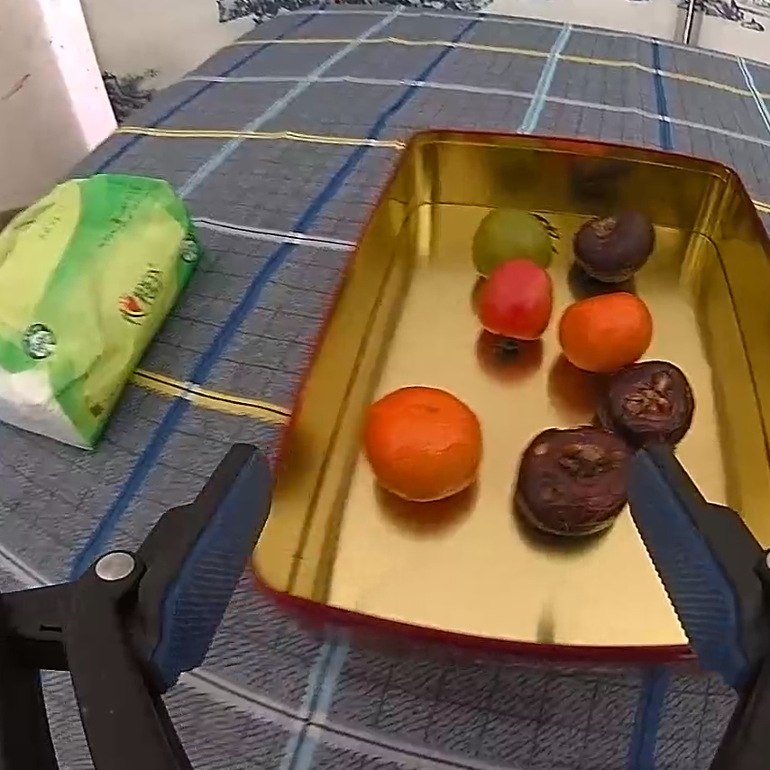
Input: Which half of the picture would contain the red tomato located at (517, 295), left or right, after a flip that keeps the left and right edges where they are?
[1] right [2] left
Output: 1
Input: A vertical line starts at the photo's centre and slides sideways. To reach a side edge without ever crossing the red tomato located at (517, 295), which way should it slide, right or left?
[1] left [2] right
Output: 1
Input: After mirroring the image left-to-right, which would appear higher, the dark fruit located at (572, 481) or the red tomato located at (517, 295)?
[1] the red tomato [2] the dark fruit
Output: 1
